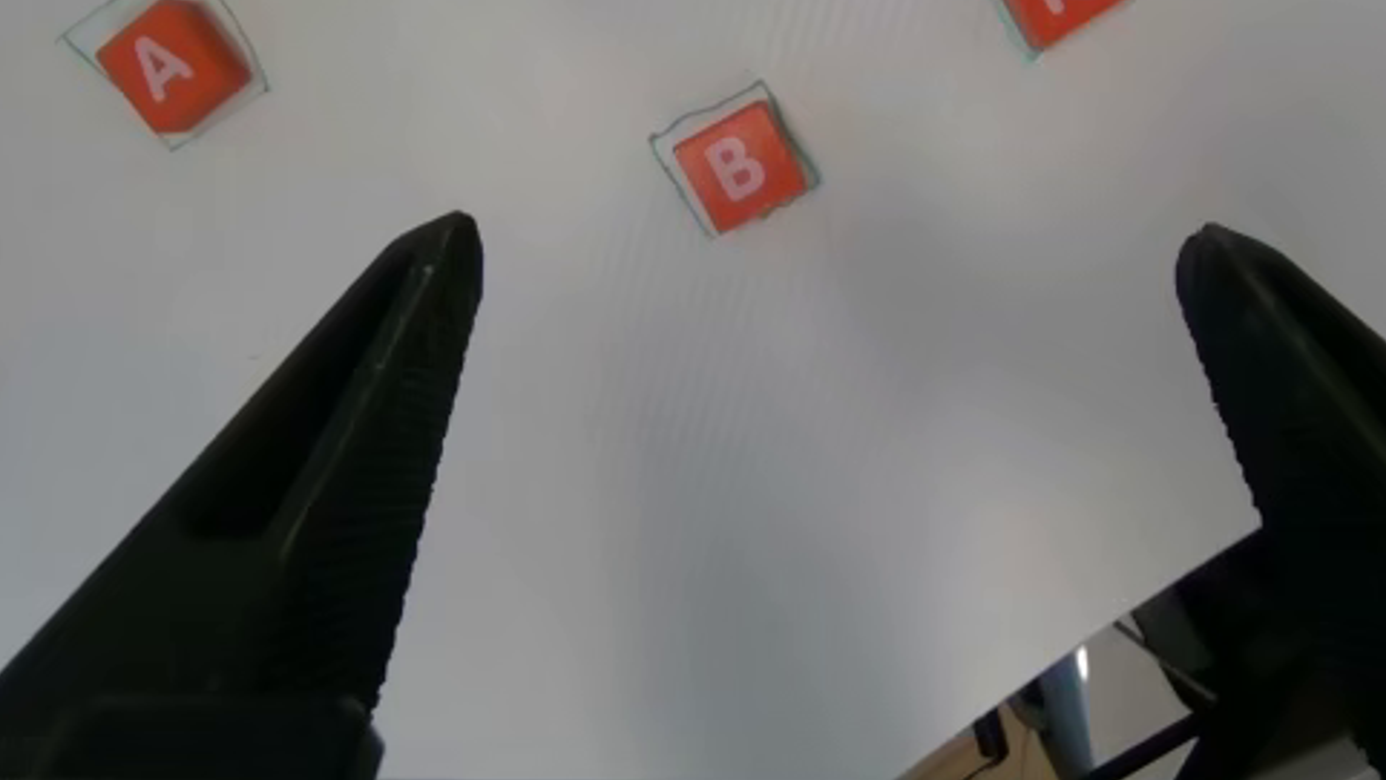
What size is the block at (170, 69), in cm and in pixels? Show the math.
Real span ≈ 3.4 cm
Opposite edges: (130, 103), (216, 31)
Span in the image = √((216 - 130)² + (103 - 31)²) = 112 px
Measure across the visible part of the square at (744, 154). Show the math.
Real span ≈ 3.6 cm
Opposite edges: (679, 191), (787, 130)
Span in the image = √((787 - 679)² + (191 - 130)²) = 124 px
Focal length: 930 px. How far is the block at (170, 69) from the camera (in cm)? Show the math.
Depth = focal length × real span / span in the image = 930 × 3.4 / 112 = 28.2 cm
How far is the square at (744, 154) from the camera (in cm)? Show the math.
Depth = focal length × real span / span in the image = 930 × 3.6 / 124 = 27.0 cm
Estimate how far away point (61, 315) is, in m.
0.309
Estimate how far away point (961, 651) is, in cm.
30.9
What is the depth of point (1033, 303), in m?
0.288
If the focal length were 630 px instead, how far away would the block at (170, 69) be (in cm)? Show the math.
Depth = focal length × real span / span in the image = 630 × 3.4 / 112 = 19.1 cm
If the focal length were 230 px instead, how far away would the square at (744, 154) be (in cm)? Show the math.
Depth = focal length × real span / span in the image = 230 × 3.6 / 124 = 6.7 cm
